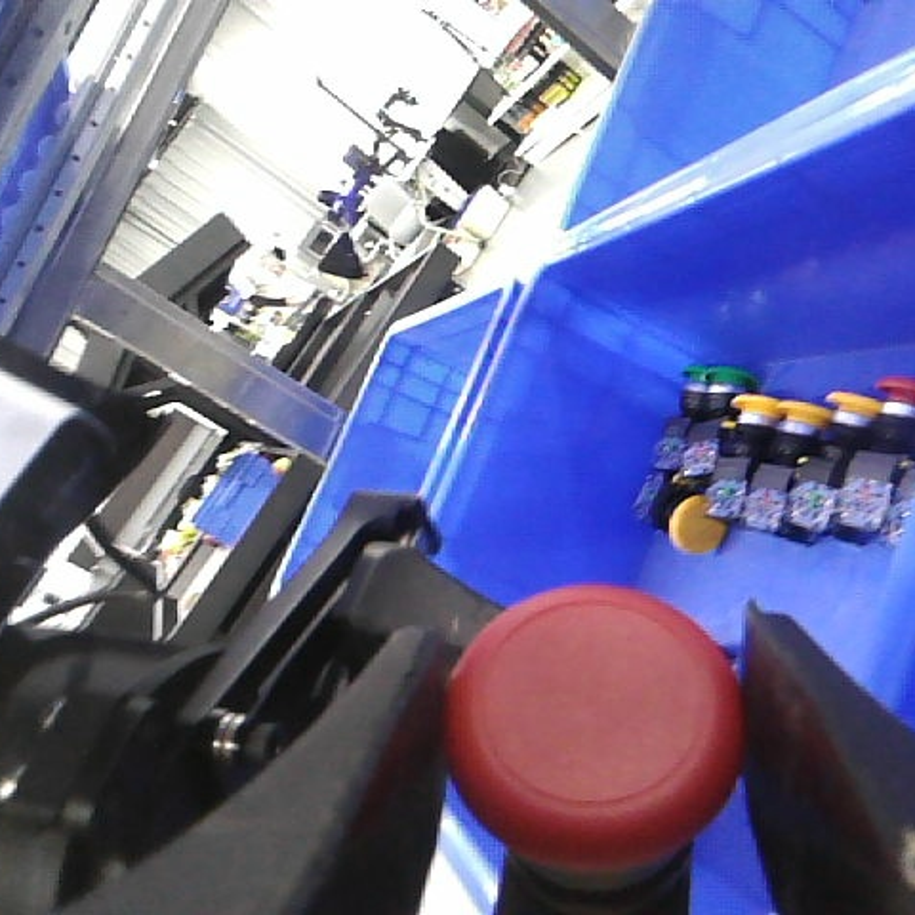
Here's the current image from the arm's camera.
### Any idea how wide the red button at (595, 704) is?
3.2 centimetres

